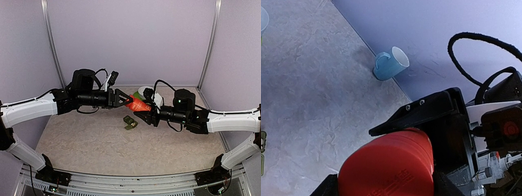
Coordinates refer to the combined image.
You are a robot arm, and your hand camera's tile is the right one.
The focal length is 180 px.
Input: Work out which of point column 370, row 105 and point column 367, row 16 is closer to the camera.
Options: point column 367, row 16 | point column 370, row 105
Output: point column 370, row 105
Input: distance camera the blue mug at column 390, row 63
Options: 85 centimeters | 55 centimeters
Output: 55 centimeters
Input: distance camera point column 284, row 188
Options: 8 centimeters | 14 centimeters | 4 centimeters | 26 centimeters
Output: 26 centimeters
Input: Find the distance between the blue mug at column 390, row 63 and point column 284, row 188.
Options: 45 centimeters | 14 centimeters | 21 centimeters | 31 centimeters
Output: 45 centimeters
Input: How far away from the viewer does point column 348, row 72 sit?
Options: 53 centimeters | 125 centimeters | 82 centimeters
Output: 53 centimeters
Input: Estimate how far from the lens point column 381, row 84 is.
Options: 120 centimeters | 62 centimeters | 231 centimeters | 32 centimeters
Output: 62 centimeters
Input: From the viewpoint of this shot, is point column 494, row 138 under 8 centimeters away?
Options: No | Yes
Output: No
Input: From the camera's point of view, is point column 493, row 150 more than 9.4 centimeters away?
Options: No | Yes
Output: Yes
